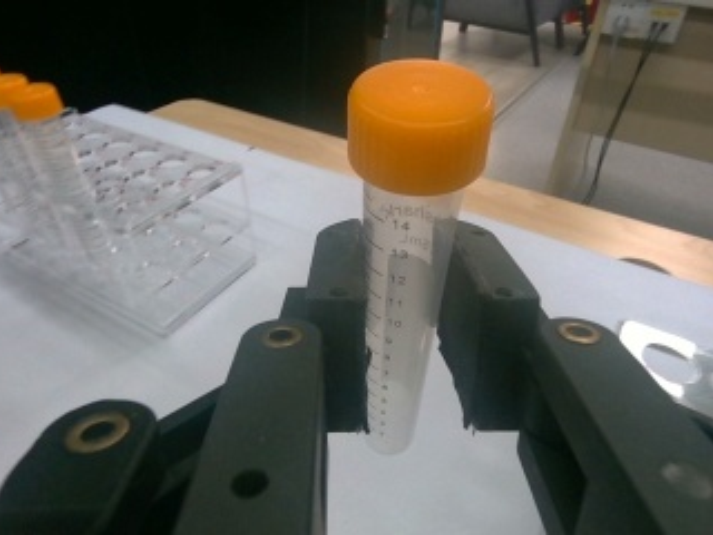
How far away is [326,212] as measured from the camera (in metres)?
0.375

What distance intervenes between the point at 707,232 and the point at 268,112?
1.487 metres

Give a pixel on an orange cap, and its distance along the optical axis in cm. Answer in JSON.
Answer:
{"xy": [422, 130], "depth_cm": 5.5}

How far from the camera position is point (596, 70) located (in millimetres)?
1271

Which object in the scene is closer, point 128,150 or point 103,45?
point 128,150

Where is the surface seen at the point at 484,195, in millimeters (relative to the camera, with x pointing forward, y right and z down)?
(442, 118, -66)

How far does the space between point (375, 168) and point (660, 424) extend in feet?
0.147

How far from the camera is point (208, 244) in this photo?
0.940ft

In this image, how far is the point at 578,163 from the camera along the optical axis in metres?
1.447

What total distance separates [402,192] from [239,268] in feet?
0.859

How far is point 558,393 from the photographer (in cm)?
6.5

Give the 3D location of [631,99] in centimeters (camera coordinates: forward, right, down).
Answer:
(125.1, 72.5, -44.3)

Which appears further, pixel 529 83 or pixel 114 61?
pixel 529 83

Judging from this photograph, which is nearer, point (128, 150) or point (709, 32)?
point (128, 150)

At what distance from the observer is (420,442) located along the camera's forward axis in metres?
0.223

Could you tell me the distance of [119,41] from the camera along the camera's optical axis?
115.7 centimetres

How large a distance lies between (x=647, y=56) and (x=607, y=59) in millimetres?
95

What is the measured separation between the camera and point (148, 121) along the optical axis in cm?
51.1
